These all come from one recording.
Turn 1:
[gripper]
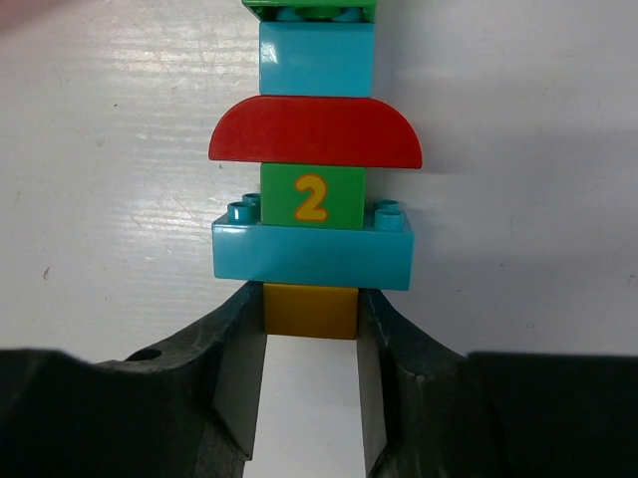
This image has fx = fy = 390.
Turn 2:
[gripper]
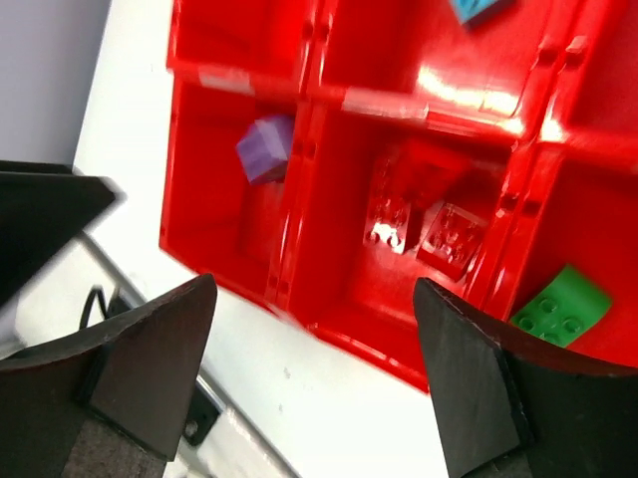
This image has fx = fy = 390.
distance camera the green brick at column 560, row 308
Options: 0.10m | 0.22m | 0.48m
0.22m
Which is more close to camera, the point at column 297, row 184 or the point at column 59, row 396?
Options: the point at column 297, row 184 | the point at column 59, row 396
the point at column 59, row 396
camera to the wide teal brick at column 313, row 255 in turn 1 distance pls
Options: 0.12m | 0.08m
0.12m
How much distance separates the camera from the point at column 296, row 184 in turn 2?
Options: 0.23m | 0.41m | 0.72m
0.23m
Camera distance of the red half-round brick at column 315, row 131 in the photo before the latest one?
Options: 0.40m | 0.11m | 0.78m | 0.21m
0.11m
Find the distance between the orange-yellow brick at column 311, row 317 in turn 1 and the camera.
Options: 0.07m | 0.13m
0.13m
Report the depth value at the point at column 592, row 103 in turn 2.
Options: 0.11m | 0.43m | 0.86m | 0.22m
0.22m
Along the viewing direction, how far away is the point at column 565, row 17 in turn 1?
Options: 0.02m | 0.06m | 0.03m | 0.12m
0.12m
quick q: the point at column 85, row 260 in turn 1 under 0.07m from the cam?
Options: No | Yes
No
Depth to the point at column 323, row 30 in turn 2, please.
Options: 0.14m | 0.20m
0.20m
